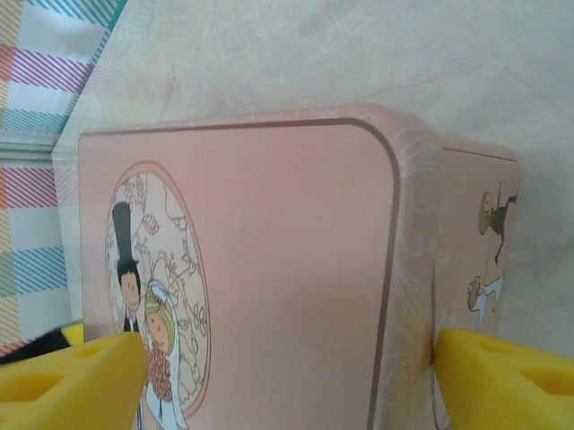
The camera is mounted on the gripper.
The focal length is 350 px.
Give me the depth of the point at (312, 180). Give it in centimeters. Digits only.
8.2

camera to the point at (386, 339) longer than camera to the point at (475, 268)? (yes/no)
no

How much more remote from the camera is the point at (66, 191) than the point at (395, 29), in centimeters? Digits only.
47.7

Is the separation between the point at (120, 31) and the camera under 21 cm? (yes/no)
no

For this image, determine the depth of the point at (359, 325). Give it in centimeters. Digits only.
7.7

Please give distance of the point at (66, 191) from the point at (386, 339). Give it in centimeters. Digits only.
70.0

